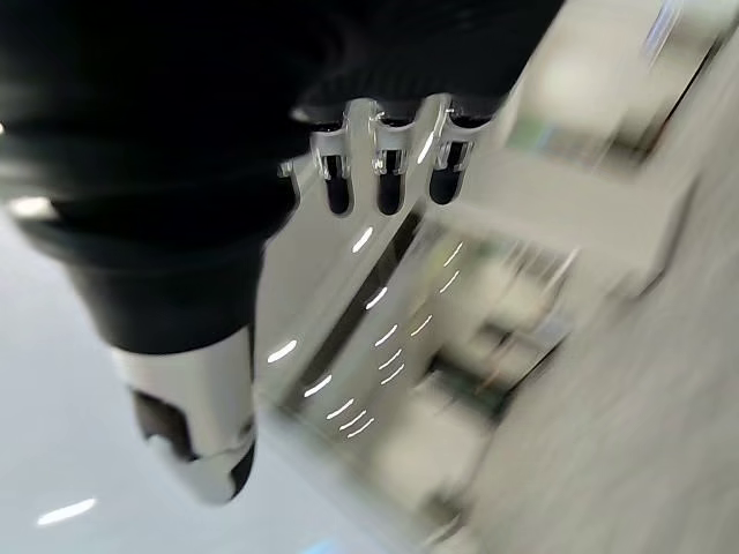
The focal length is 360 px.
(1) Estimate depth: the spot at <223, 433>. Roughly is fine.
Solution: 9 centimetres
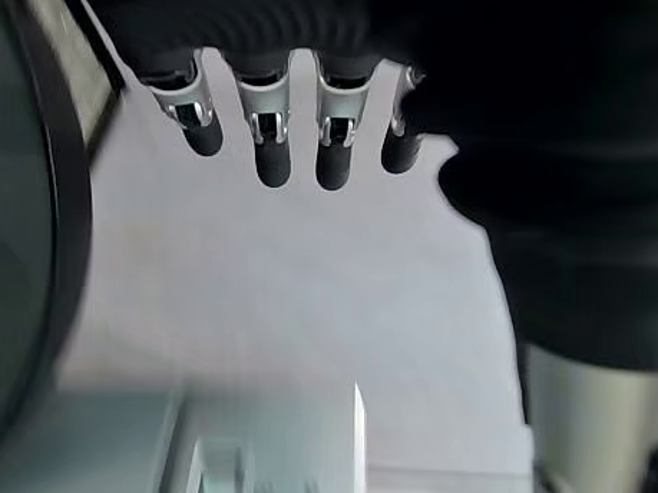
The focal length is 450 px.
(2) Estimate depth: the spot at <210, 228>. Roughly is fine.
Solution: 91 centimetres
